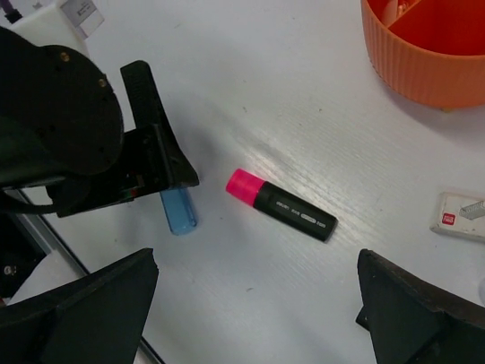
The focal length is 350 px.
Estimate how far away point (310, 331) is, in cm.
29.8
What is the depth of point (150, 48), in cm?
40.7
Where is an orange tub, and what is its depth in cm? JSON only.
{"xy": [473, 35], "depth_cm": 24.5}
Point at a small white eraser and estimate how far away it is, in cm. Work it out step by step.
Location: (468, 217)
Opposite edges: (471, 238), (478, 198)
Span in the image = √((478 - 471)² + (238 - 198)²) = 41 px
True span ≈ 3.1 cm
Depth = focal length × true span / span in the image = 350 × 3.1 / 41 = 26.5 cm
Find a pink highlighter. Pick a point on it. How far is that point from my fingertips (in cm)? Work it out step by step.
Where the fingertips would meet: at (255, 257), depth ≈ 14.9 cm
Pink highlighter: at (258, 193), depth ≈ 31.7 cm
Forward = object depth - fingertip depth = 31.7 - 14.9 = 16.8 cm
Right of the fingertips ≈ -0.4 cm
Down from the fingertips ≈ -3.6 cm
Total distance = √(forward² + right² + down²) = √(16.8² + (-0.4)² + (-3.6)²) = 17.2 cm
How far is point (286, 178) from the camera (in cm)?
32.8
